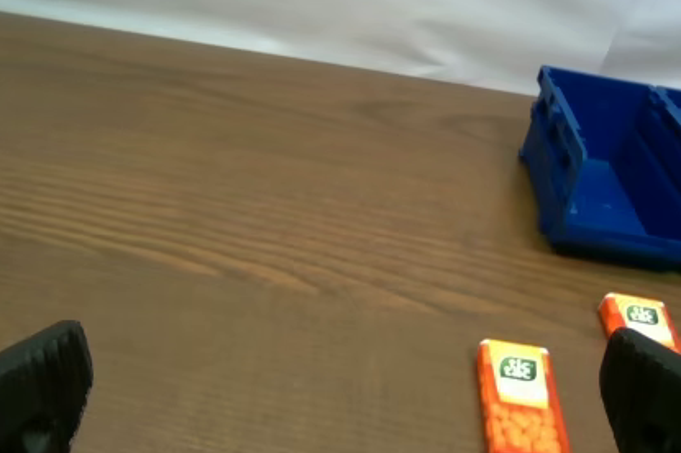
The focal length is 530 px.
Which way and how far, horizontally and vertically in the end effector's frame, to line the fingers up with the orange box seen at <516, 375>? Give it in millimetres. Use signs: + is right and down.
[86, 147]

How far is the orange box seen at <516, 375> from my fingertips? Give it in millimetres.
216

